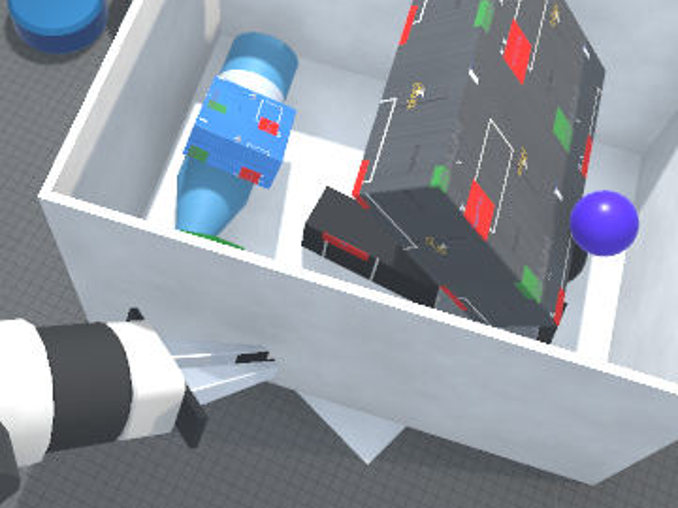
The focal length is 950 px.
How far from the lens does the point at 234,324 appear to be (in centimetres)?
63.7

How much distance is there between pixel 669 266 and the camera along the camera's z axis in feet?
2.24

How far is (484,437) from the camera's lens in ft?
2.29

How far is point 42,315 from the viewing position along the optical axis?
0.74 m

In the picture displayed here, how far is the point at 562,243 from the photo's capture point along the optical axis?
624 mm

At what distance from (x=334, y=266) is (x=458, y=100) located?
270 millimetres

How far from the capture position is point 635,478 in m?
0.73

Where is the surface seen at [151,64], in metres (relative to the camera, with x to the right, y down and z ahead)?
(-0.133, -0.134, 0.665)

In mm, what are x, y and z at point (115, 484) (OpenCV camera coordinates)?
(-163, 168, 692)

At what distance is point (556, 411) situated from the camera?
607 millimetres

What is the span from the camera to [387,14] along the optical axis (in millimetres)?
770

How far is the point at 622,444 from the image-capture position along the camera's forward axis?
628mm

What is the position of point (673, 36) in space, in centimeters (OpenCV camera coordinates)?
(24.4, -15.9, 70.7)
